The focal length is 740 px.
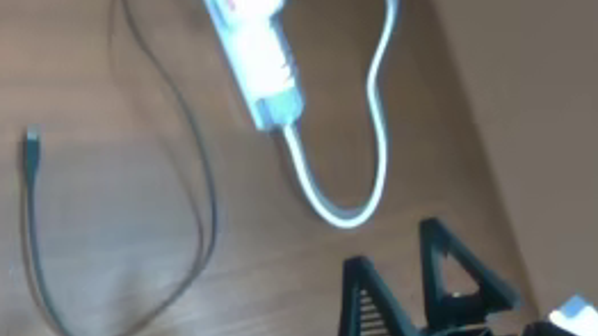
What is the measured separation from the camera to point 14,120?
52.7cm

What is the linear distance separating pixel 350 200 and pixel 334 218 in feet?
0.151

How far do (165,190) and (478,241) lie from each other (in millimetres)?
495

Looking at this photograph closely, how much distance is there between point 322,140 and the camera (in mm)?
803

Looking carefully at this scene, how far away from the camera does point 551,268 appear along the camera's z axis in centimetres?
104.1

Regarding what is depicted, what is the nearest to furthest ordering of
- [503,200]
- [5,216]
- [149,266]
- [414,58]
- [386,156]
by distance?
[5,216] < [149,266] < [386,156] < [414,58] < [503,200]

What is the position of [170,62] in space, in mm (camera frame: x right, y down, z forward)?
(-118, -96, 665)

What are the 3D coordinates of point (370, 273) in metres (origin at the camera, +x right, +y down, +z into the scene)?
(0.041, 0.063, 0.479)

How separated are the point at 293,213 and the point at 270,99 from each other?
0.372 feet

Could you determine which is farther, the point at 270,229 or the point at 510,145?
the point at 510,145

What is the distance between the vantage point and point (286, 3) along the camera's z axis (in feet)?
2.700

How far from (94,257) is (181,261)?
0.087 m

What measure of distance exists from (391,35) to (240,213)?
39.0cm

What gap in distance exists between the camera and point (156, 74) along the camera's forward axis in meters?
0.647

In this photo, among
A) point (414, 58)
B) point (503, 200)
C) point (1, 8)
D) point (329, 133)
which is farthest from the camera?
point (503, 200)

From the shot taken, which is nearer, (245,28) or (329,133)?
(245,28)

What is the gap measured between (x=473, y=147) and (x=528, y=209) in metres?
0.104

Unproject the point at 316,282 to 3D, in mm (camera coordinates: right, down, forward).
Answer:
(13, 108, 740)

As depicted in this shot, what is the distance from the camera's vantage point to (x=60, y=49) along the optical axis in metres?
0.574

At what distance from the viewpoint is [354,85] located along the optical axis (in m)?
0.879

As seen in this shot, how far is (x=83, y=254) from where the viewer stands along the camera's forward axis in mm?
547

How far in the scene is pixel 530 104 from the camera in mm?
1026
